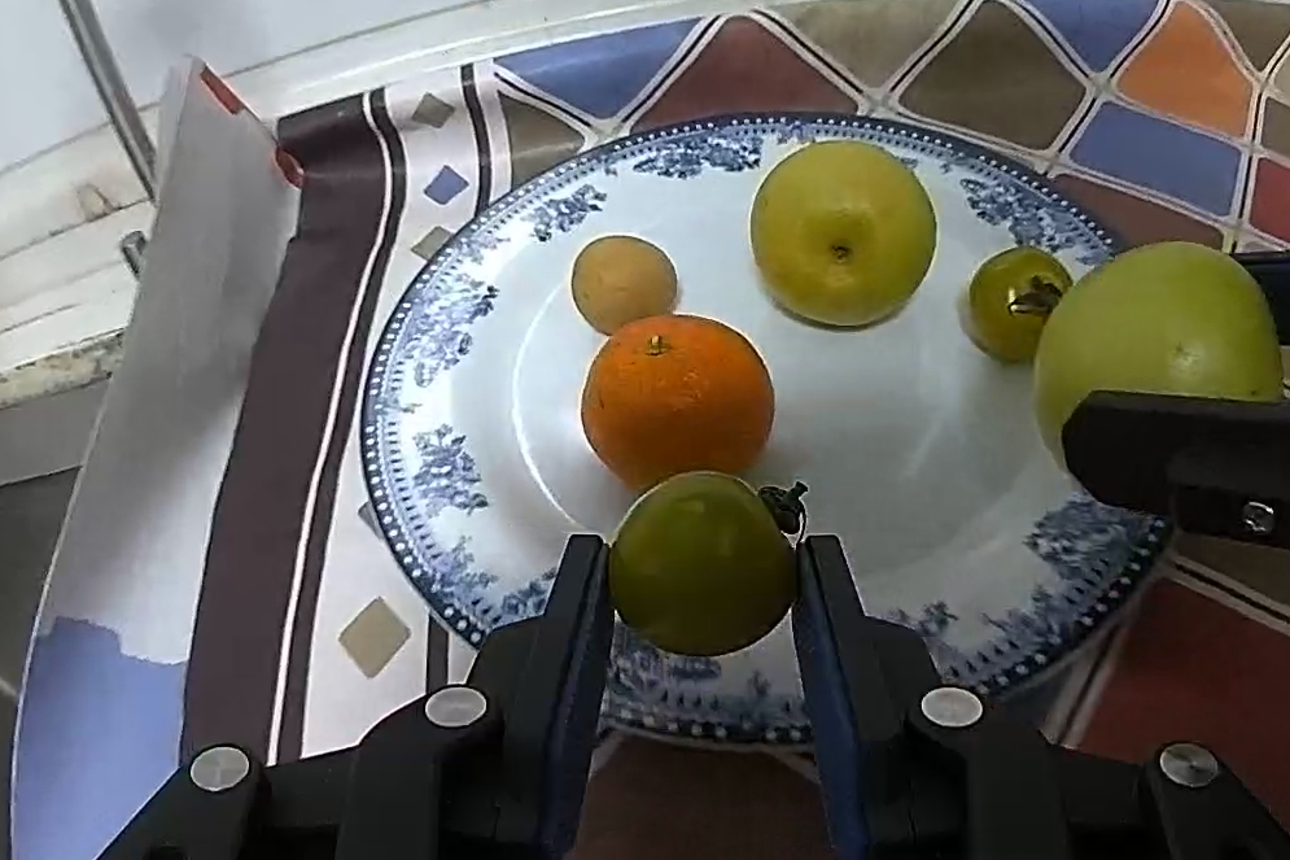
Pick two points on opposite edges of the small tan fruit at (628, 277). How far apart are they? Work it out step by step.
Real size ≈ 2.9 cm
Opposite edges: (572, 298), (671, 262)
Size in the image = sqrt((671 - 572)^2 + (298 - 262)^2) = 105 px
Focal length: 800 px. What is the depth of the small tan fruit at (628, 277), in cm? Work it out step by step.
Distance = focal length * real size / size in the image = 800 * 2.9 / 105 = 22.1 cm
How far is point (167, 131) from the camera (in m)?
0.205
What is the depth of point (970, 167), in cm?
25.3
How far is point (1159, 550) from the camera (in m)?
0.145
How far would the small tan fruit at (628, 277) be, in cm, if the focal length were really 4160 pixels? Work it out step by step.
Distance = focal length * real size / size in the image = 4160 * 2.9 / 105 = 114.9 cm
